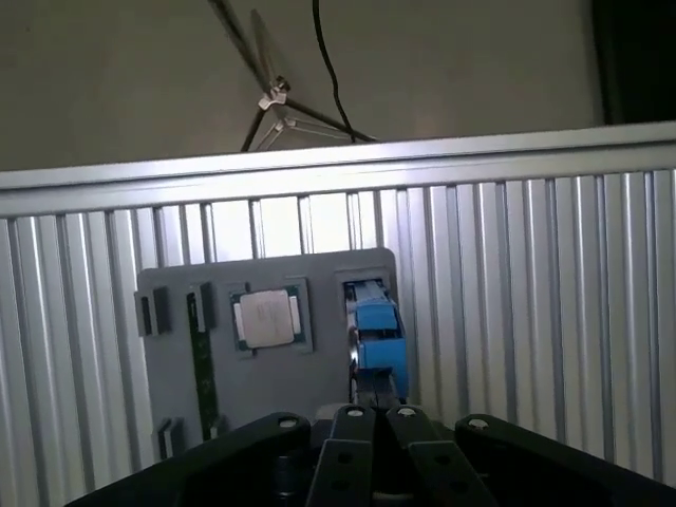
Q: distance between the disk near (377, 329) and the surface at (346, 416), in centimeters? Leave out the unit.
8.2
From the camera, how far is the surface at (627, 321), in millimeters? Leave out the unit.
342
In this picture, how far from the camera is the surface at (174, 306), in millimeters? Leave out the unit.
325
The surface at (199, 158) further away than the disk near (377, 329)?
yep
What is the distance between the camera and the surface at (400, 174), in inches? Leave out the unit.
13.2
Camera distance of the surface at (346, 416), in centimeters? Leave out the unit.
10.6
